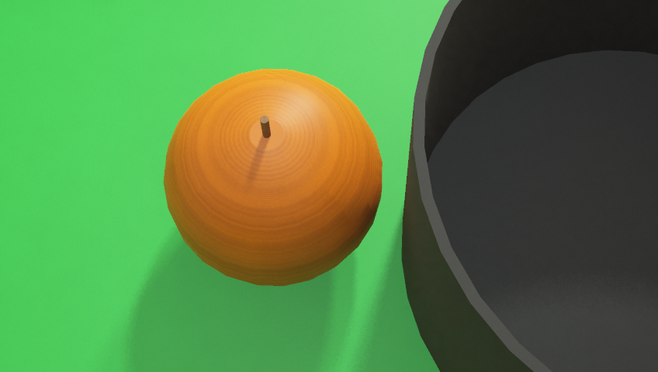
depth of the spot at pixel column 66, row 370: 0.323 m
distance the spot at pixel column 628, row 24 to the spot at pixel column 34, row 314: 0.236 m
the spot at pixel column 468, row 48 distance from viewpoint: 0.307 m
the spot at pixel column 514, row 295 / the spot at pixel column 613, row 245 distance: 0.040 m
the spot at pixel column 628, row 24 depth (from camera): 0.347 m
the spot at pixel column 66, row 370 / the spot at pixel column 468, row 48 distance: 0.173 m
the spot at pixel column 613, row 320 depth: 0.324 m
